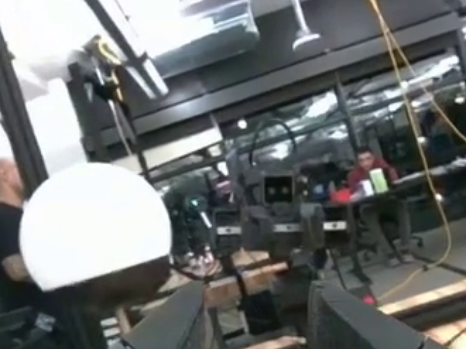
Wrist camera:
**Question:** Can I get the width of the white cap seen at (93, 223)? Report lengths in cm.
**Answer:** 18.4 centimeters wide.

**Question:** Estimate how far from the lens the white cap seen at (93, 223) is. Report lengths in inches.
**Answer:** 22.4 inches from the camera.

